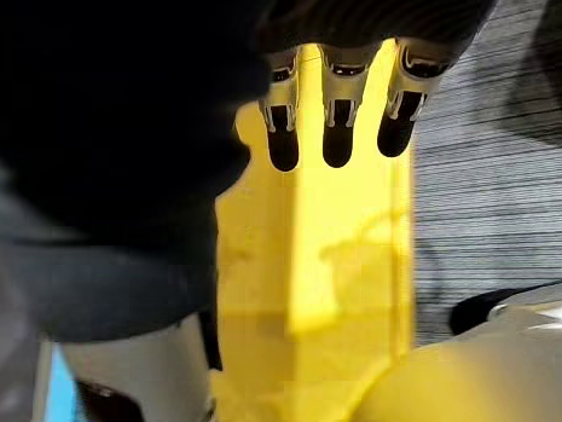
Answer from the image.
**Please determine how far apart pixel <208, 304> and pixel <544, 236> are. I need it in centimetres.**
56.6

**how far between pixel <70, 252> and pixel <551, 119>
I need it in centimetres.**
62.4

**How far does pixel <544, 236> lie from the point of view of this shot, in centimetres?**
48.0

**Of the two, pixel <551, 119> and pixel <70, 252>, which one is farther back?**
pixel <551, 119>

